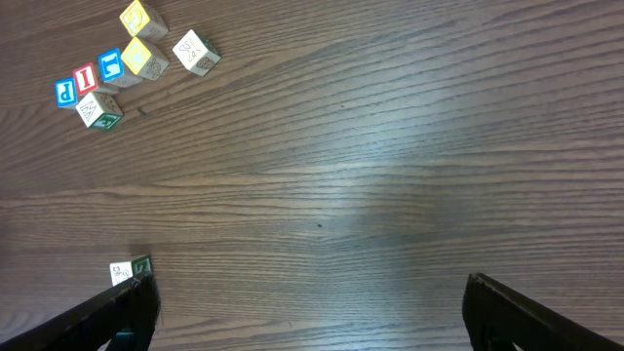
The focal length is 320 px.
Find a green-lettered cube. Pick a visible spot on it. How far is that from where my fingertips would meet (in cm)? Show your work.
Where the fingertips would meet: at (308, 290), depth ≈ 9.5 cm
Green-lettered cube: at (98, 110), depth ≈ 35.4 cm
Forward = object depth − fingertip depth = 35.4 − 9.5 = 25.9 cm
Right of the fingertips ≈ -23.7 cm
Down from the fingertips ≈ -10.7 cm
Distance = √(forward² + right² + down²) = √(25.9² + (-23.7)² + (-10.7)²) = 36.7 cm
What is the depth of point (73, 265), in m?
0.417
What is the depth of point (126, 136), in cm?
38.3
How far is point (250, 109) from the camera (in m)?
0.339
